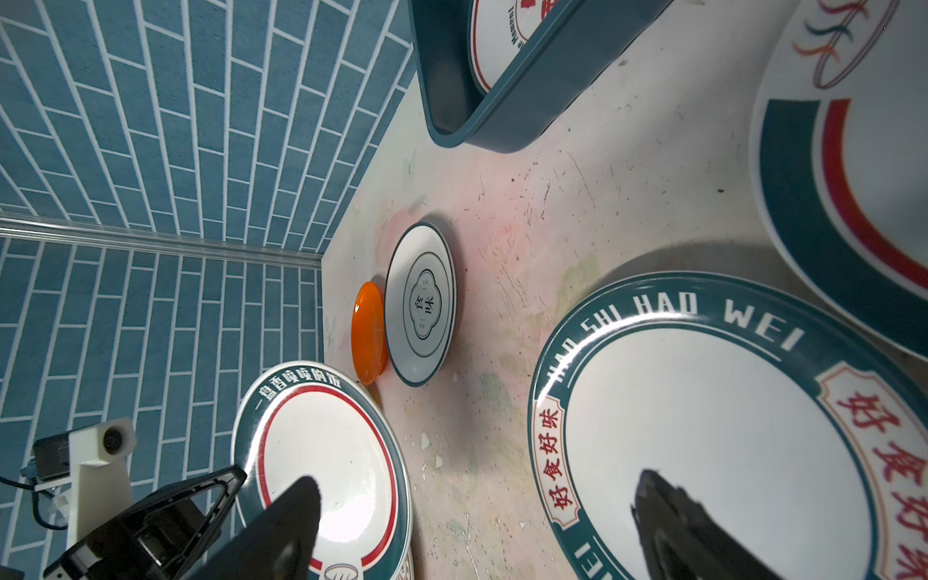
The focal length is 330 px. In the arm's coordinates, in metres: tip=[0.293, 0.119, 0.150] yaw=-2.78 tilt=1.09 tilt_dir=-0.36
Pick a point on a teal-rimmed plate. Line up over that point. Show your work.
Teal-rimmed plate: pixel (697, 377)
Where the gripper would land: (682, 429)
Error right in the picture: about 0.010 m
Error up in the picture: about 0.025 m
Picture right, in the arm's axes = (cos(yaw), sin(yaw)) = (cos(-2.78), sin(-2.78)) = (-0.935, -0.354)
Picture up, in the arm's axes = (-sin(yaw), cos(yaw)) = (0.354, -0.935)
Move = error right * picture right + error up * picture up = 0.010 * (-0.935, -0.354) + 0.025 * (0.354, -0.935) = (-0.001, -0.027) m
Goal = tip + move = (0.293, 0.119) + (-0.001, -0.027) = (0.292, 0.092) m
Length of the move = sqrt((-0.001)^2 + (-0.027)^2) = 0.027 m
Lined up before moving (within 0.02 m)? 0.027 >= 0.02, so no
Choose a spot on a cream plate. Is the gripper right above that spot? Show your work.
Cream plate: pixel (311, 426)
Where the gripper would land: (682, 429)
Error right in the picture: about -0.219 m
Error up in the picture: about -0.014 m
Picture right, in the arm's axes = (cos(yaw), sin(yaw)) = (cos(-2.78), sin(-2.78)) = (-0.935, -0.354)
Picture up, in the arm's axes = (-sin(yaw), cos(yaw)) = (0.354, -0.935)
Move = error right * picture right + error up * picture up = -0.219 * (-0.935, -0.354) + (-0.014) * (0.354, -0.935) = (0.200, 0.091) m
Goal = tip + move = (0.293, 0.119) + (0.200, 0.091) = (0.493, 0.210) m
Length of the move = sqrt(0.200^2 + 0.091^2) = 0.220 m
Lined up (within 0.02 m)? 0.220 >= 0.02, so no
